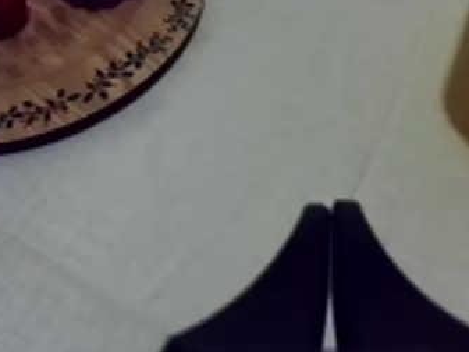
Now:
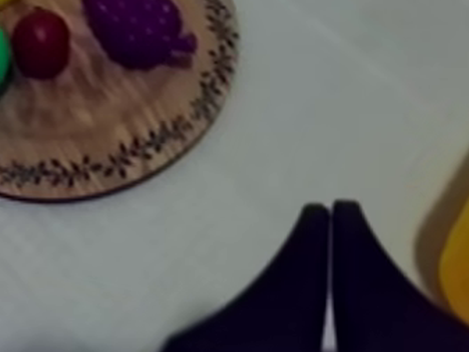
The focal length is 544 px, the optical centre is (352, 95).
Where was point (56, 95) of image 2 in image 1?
[20, 49]
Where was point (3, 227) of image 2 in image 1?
out of view
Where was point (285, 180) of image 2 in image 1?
[285, 71]
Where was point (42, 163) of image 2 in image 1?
[13, 108]
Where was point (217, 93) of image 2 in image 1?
[191, 6]
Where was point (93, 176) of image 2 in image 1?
[72, 105]
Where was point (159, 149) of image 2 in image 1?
[139, 65]
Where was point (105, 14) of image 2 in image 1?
out of view
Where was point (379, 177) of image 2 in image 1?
[383, 53]
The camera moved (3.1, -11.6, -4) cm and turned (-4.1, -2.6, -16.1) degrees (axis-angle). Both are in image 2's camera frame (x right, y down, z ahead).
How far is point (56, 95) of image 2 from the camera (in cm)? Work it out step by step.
Same point in image 1: (20, 49)
Lens distortion: too large to triangulate
Estimated depth ≈ 36.9 cm
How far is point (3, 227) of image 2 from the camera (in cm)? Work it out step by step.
Same point in image 1: out of view, so can't triangulate
Estimated depth ≈ 30.4 cm
